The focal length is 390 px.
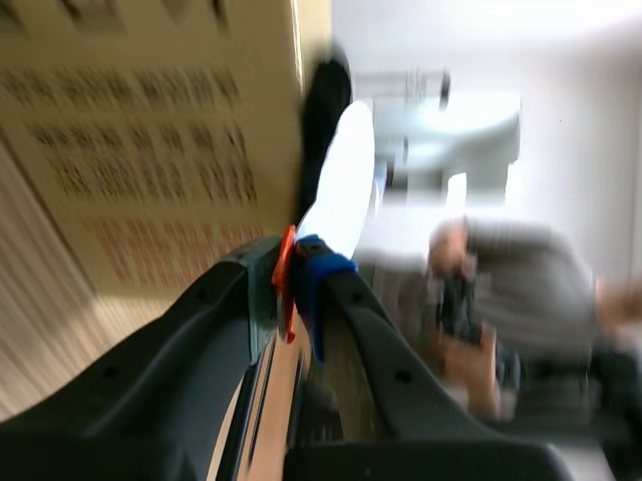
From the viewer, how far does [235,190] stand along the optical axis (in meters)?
0.134

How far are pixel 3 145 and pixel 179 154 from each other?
0.205 feet

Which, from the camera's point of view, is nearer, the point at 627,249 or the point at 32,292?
the point at 32,292

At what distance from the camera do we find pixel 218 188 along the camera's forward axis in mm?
134

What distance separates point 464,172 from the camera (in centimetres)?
265.6

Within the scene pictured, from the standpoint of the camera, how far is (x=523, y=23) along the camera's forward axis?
1.949 metres

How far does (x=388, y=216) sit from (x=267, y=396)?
2.154 meters

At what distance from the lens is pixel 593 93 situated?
7.401ft

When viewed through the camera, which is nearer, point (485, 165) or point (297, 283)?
point (297, 283)

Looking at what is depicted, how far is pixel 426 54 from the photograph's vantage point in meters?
2.299

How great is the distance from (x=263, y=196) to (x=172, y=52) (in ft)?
0.167

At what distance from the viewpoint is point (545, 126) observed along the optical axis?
231.5 cm

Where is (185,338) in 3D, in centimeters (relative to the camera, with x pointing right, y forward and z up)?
(-2.7, 7.3, -1.9)

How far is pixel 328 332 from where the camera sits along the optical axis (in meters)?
0.096

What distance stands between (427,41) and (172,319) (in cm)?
241.8

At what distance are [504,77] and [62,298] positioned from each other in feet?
8.668

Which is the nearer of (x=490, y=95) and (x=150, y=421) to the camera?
(x=150, y=421)

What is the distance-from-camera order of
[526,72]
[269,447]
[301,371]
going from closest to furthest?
[269,447], [301,371], [526,72]

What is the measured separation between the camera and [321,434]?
68.5 cm

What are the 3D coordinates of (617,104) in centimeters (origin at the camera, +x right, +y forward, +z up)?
(168.2, 224.3, 77.4)

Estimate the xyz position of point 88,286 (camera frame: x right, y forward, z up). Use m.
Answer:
(-0.112, 0.182, -0.023)

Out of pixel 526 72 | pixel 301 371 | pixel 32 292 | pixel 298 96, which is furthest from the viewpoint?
pixel 526 72
